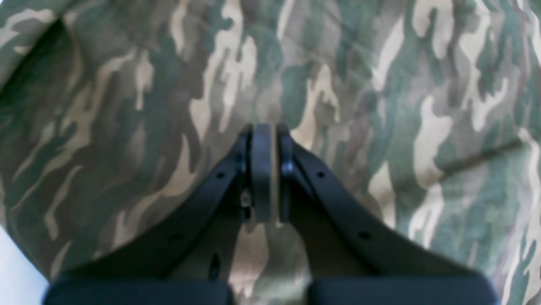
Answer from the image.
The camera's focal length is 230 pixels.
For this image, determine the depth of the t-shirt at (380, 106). It's roughly 7.2 inches from the lens.
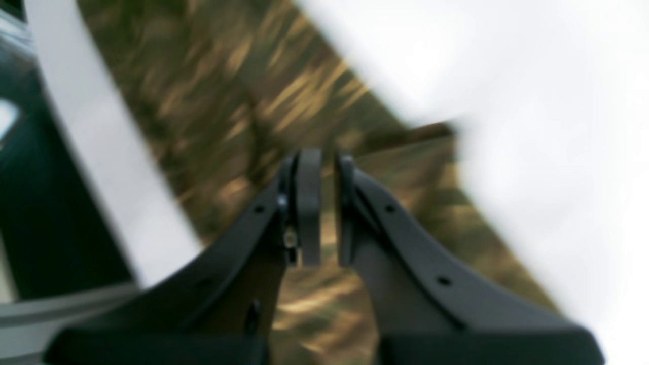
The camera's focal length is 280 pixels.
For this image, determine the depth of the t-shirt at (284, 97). It's roughly 8.9 inches from the lens.
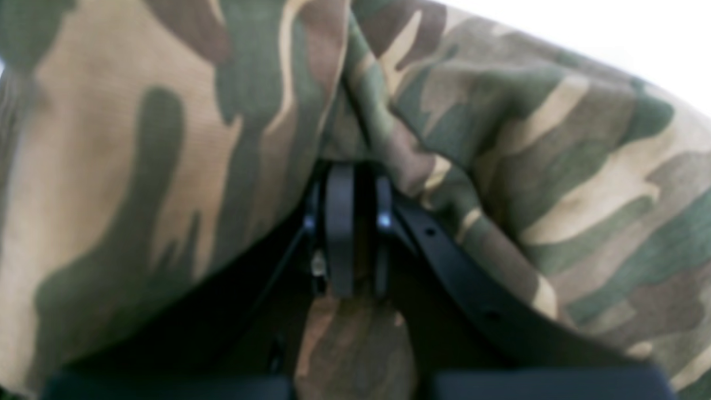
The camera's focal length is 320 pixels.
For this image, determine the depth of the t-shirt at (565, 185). It's roughly 3.6 inches from the lens.
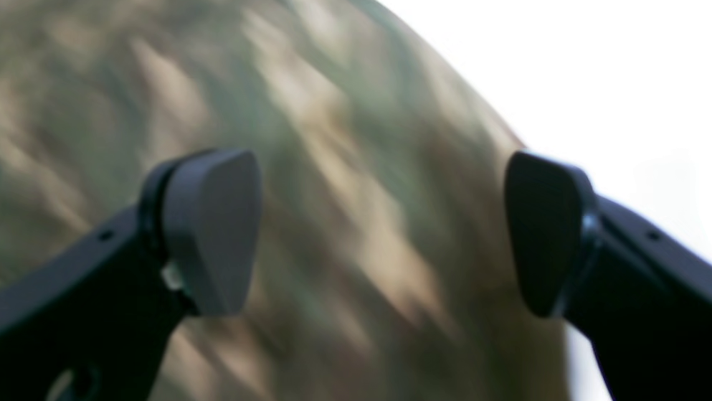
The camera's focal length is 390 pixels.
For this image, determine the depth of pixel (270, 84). It's roughly 4.7 inches from the lens.
